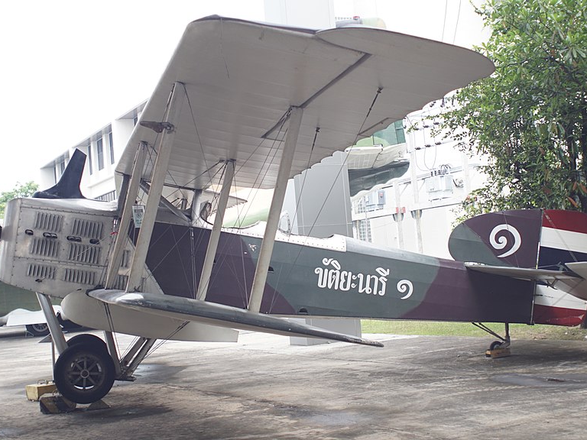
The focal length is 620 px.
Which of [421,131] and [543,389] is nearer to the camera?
[543,389]

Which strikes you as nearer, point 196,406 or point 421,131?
point 196,406

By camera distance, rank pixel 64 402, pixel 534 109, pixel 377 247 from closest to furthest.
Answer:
pixel 64 402 < pixel 377 247 < pixel 534 109

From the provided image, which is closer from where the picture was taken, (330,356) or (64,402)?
(64,402)

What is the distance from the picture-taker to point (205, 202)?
322 inches

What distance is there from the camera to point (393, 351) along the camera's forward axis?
10435 millimetres

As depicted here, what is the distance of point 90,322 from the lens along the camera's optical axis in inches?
273

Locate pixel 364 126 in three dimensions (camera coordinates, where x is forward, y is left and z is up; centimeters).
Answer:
(655, -75, 99)

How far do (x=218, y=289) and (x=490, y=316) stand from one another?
3.76m

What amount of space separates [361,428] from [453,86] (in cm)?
296

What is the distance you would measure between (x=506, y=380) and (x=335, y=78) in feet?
13.3

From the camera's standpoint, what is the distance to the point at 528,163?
36.0ft

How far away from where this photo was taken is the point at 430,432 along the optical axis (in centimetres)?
486

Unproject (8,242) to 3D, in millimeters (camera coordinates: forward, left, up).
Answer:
(6593, 3015, -239)

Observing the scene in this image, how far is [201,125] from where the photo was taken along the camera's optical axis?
21.6 feet

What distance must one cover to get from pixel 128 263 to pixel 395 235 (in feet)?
98.6

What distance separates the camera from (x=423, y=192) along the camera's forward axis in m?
31.7

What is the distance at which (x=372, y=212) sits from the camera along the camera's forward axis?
34.7 meters

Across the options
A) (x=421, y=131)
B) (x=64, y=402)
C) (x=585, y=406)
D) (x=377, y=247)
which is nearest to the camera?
(x=585, y=406)

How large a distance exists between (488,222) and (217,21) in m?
5.65

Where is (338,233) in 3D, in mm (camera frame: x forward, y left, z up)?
(12502, -901, -270)

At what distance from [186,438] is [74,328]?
1551cm

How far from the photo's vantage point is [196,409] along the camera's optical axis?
21.6 ft
